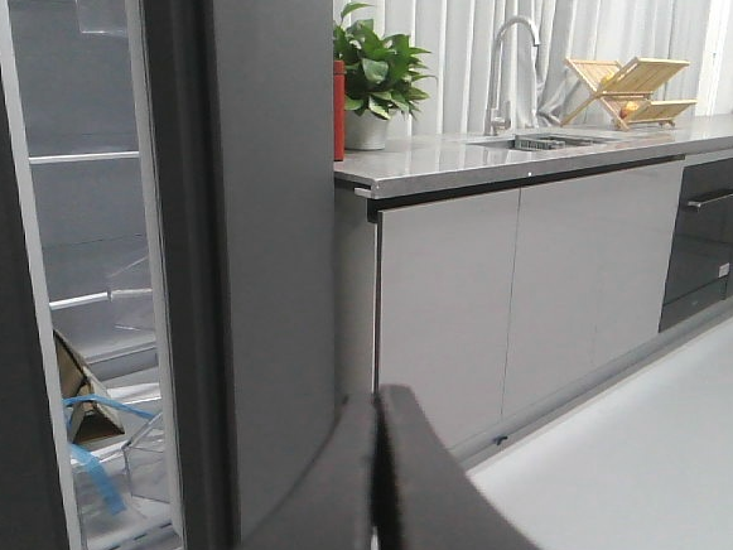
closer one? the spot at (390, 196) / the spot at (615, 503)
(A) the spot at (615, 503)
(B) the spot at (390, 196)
B
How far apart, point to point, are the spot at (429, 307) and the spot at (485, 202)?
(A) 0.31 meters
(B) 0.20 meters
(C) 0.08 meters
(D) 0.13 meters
A
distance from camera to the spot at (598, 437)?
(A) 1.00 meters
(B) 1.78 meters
B
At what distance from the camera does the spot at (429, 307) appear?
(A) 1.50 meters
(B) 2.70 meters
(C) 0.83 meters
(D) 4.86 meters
A
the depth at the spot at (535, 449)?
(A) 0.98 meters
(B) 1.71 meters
B
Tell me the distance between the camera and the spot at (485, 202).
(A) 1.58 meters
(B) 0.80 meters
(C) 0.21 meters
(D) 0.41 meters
A
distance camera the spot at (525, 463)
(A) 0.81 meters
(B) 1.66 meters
B
